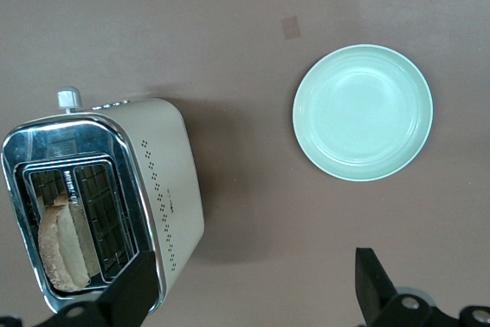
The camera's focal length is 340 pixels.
Input: Does the toaster appear somewhere other than right of the photo's centre?
Output: yes
Input: Because of the toaster, which side of the frame is the risky lane, right or left?
Output: left
